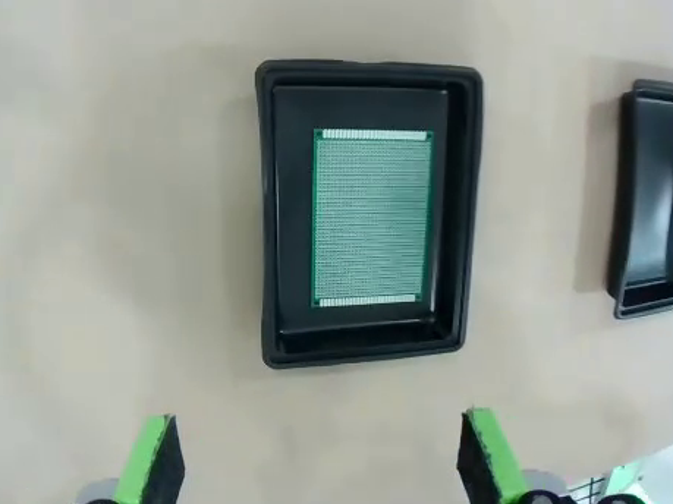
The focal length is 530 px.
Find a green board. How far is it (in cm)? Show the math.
Location: (370, 173)
Endpoints: (370, 303), (374, 130)
Size in pixels = sqrt((374 - 370)**2 + (303 - 130)**2) = 173 px
Physical size ~ 11.8 cm
Depth = focal length * physical size / size in pixels = 530 * 11.8 / 173 = 36.2 cm
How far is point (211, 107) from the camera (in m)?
0.308
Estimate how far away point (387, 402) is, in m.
0.396
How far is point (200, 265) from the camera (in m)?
0.337
